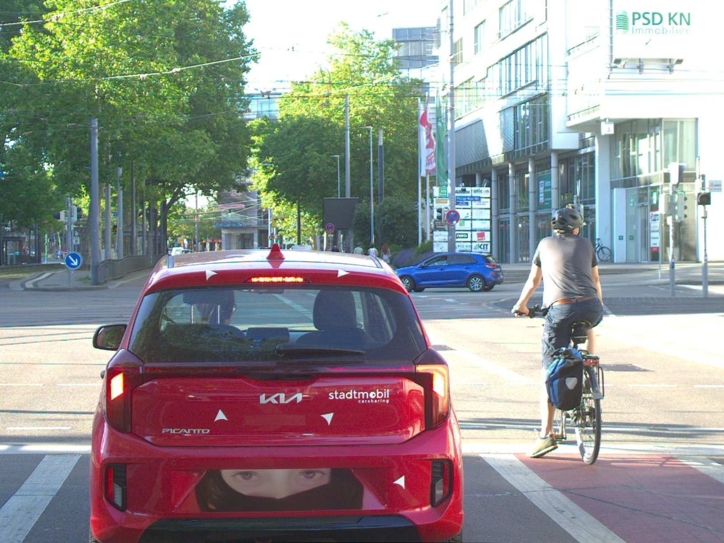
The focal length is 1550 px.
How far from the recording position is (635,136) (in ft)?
246

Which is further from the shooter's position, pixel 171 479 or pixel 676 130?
pixel 676 130

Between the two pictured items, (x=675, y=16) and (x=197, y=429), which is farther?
(x=675, y=16)

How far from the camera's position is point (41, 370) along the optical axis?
18.5 metres

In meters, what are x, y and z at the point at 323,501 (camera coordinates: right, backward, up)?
(-0.16, -6.30, -0.93)

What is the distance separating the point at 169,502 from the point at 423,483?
104cm

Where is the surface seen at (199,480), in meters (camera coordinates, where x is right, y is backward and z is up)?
(-0.67, -6.33, -0.85)

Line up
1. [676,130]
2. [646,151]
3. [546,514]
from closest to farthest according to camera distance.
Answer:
[546,514] < [676,130] < [646,151]

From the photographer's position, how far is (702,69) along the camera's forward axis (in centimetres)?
6807

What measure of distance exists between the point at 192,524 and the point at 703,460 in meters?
5.98

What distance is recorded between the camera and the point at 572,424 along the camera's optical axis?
11550 millimetres

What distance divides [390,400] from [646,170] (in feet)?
224

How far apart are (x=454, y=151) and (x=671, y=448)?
64.0 meters

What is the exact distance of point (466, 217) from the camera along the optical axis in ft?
202

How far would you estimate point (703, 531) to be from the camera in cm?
850

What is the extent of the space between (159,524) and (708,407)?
32.4 feet

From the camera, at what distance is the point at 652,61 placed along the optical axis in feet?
223

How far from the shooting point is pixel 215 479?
20.7 ft

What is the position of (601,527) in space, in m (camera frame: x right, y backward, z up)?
(1.31, -8.50, -1.39)

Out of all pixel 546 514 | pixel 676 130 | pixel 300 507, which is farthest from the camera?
pixel 676 130

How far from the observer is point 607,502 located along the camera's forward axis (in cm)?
933

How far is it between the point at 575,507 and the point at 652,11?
60618 mm

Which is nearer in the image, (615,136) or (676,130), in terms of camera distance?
(676,130)
